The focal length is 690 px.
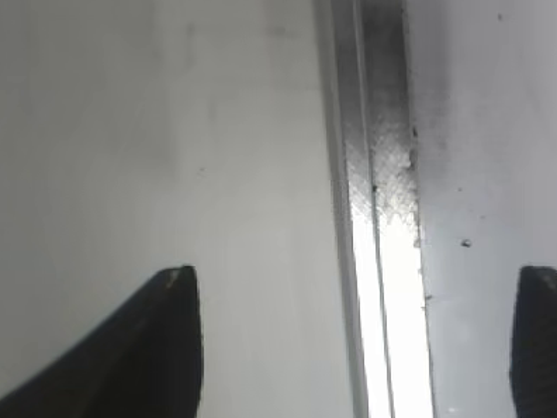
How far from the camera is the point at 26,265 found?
17.2cm

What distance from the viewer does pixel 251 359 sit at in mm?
183

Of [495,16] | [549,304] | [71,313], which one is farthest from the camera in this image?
[71,313]

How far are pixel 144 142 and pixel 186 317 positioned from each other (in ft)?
0.20

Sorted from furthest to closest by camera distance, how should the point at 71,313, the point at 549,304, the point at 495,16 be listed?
the point at 71,313 > the point at 495,16 > the point at 549,304

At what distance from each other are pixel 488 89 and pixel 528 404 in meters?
0.07

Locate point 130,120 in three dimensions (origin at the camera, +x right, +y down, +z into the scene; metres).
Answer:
(-0.034, -0.020, 0.159)

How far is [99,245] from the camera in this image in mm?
170

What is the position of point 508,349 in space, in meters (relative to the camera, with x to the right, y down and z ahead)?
(0.059, 0.036, 0.179)

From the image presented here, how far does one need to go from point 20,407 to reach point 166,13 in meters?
0.09

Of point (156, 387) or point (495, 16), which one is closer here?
point (156, 387)

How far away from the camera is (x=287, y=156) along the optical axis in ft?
0.53

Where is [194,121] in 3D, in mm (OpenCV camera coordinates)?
(-19, -20, 159)

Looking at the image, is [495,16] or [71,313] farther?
[71,313]

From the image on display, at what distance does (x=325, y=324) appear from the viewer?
0.590ft

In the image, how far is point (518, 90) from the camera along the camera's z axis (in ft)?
0.51

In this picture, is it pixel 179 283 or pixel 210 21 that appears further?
pixel 210 21

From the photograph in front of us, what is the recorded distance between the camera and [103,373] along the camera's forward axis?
0.290ft

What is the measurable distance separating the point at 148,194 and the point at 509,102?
0.09 metres

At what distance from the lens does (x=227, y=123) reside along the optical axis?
160 mm

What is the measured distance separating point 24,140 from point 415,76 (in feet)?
0.29

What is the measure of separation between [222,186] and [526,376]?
3.21 inches

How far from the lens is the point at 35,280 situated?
0.17 metres
